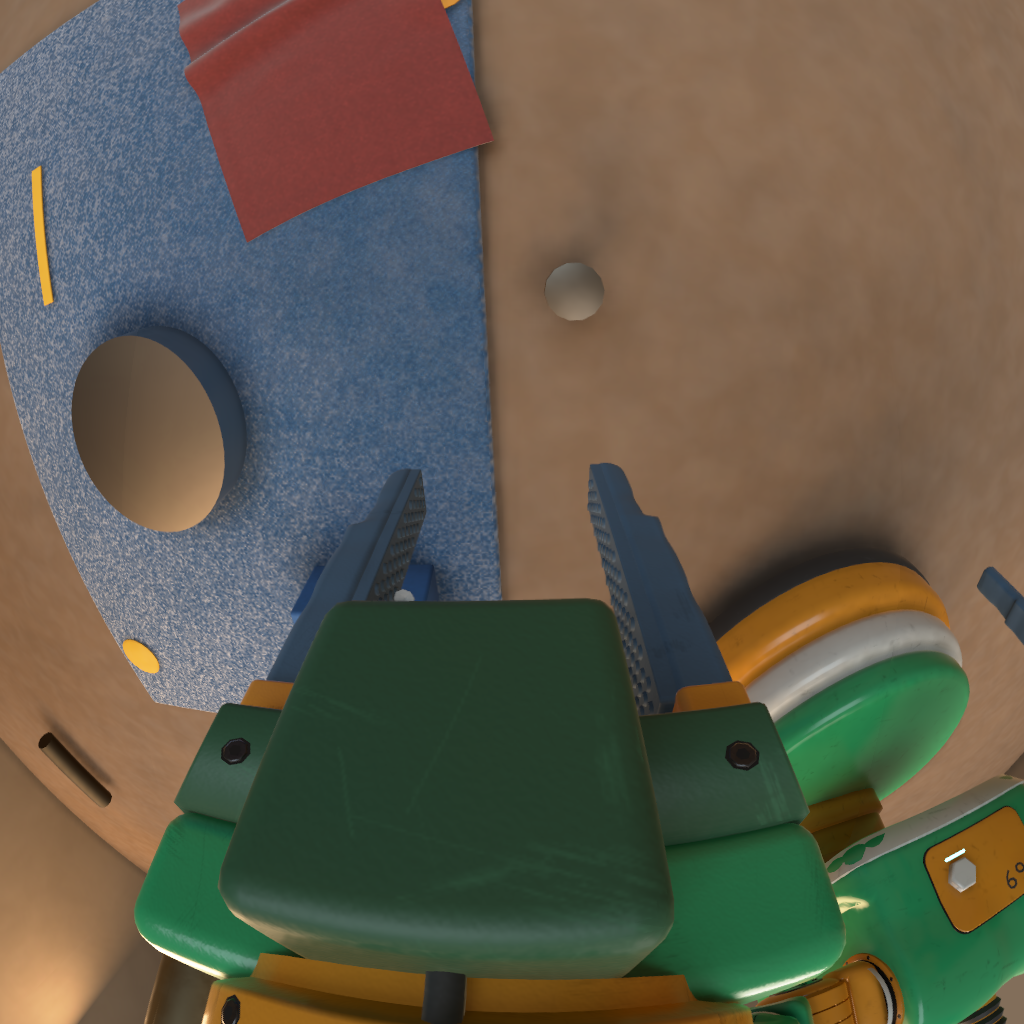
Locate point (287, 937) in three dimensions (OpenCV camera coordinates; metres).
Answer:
(-0.016, 0.030, 0.023)

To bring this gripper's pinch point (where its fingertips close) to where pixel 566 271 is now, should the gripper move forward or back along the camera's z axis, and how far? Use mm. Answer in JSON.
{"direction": "forward", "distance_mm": 156}

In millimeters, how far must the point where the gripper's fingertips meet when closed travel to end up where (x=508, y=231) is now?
283

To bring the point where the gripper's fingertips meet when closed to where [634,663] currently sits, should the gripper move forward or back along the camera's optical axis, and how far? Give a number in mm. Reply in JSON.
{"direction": "back", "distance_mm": 75}

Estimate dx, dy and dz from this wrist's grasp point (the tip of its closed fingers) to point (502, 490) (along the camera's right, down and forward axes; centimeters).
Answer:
(-0.7, -1.2, 29.7)

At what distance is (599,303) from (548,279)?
0.135 feet

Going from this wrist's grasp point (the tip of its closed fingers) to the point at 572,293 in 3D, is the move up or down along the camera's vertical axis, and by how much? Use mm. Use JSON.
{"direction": "up", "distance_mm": 148}

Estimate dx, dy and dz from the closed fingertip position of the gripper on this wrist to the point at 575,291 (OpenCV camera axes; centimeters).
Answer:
(4.7, -15.0, 16.1)

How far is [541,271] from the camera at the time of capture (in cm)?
36.8

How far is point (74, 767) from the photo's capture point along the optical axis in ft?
2.51

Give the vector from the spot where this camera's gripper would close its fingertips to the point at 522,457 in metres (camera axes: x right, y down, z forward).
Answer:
(0.012, -0.041, 0.281)

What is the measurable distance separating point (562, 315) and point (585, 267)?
0.04 metres

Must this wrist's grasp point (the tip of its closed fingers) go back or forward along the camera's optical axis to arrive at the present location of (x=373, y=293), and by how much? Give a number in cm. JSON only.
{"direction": "forward", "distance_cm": 19.3}

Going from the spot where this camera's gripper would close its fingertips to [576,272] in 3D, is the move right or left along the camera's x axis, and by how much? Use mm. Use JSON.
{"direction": "right", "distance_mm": 48}

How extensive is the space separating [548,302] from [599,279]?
4.1 cm

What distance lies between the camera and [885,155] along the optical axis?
28.8 centimetres

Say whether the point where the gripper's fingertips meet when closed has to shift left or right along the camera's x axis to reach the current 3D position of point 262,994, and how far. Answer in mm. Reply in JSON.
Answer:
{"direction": "left", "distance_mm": 19}

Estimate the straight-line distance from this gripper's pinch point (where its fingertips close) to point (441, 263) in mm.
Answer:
266

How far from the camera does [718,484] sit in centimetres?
46.3

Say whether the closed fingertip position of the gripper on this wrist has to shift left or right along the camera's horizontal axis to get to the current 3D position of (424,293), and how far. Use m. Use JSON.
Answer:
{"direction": "left", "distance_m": 0.067}
